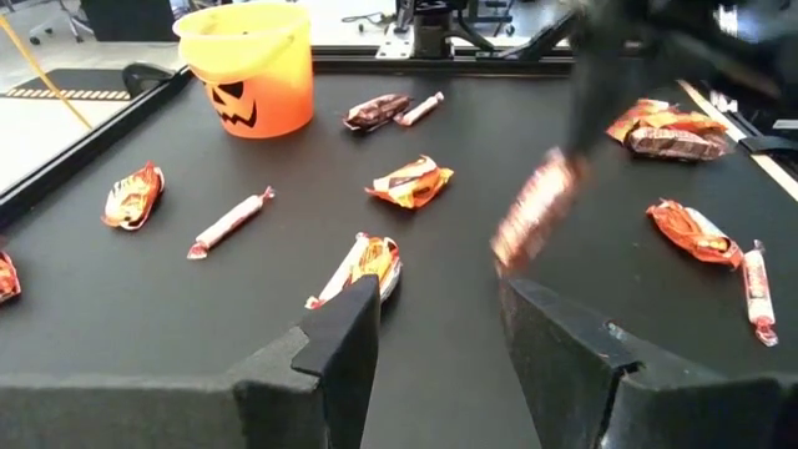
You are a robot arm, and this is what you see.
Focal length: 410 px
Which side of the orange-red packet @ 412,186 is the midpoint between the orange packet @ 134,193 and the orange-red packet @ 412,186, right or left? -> left
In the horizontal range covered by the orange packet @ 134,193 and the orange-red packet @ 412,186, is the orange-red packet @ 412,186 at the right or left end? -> right
